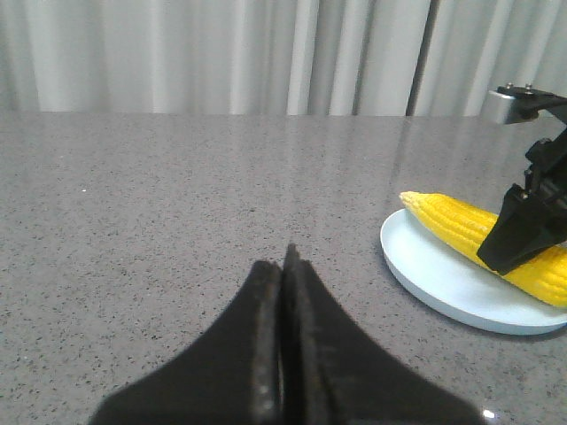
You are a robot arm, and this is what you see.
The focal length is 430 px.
i need the depth for the point at <10, 153>
In cm, please. No need to be exact. Say it as you would aloud. Fifty-six centimetres.
Which is more close to camera, the point at <25, 50> or the point at <552, 50>? The point at <25, 50>.
What depth would a depth sensor at the camera report for the point at <438, 188> (cm)? No need to be exact. Say it as you would aloud. Fifty-seven centimetres.
Work out whether the point at <41, 72> or the point at <454, 362> is the more distant one. The point at <41, 72>.
